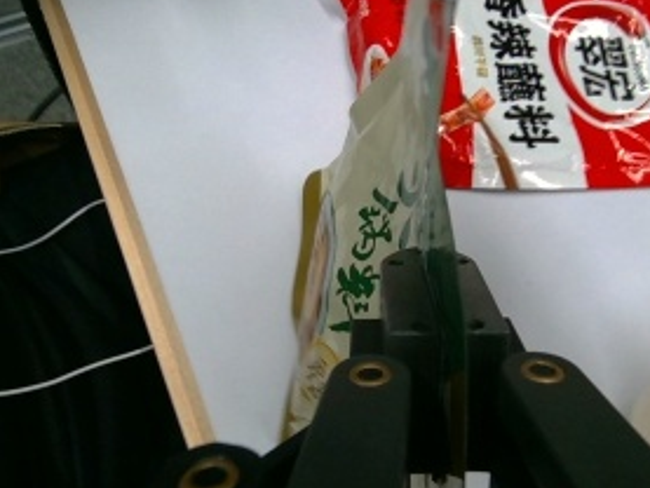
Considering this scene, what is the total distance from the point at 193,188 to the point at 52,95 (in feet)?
3.645

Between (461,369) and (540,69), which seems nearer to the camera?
(461,369)

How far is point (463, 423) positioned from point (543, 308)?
171 millimetres

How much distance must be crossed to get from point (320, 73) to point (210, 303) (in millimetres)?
140

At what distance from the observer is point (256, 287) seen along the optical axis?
9.51 inches

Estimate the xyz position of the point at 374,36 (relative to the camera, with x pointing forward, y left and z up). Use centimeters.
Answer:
(26.7, -2.6, 10.9)

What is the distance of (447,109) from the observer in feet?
0.831

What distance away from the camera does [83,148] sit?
1.274ft

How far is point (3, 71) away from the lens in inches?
48.45

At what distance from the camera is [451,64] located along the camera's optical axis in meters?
0.264

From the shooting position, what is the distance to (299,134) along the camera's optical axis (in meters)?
0.273

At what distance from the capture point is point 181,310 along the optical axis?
0.789ft

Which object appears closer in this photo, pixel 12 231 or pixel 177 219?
pixel 177 219

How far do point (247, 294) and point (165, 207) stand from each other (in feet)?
0.208

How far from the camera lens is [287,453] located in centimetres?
6.3

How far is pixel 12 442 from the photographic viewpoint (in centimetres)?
27.8

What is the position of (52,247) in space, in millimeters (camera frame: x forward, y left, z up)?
(344, 172, -2)

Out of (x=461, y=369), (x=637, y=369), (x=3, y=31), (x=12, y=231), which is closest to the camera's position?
(x=461, y=369)

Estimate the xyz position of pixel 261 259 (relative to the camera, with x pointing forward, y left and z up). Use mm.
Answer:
(247, 29, -7)

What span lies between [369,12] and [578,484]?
27.0cm

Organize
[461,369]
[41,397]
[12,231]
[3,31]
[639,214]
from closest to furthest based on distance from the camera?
[461,369] → [639,214] → [41,397] → [12,231] → [3,31]

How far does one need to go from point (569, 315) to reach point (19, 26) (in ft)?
4.695

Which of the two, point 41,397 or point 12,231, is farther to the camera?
point 12,231
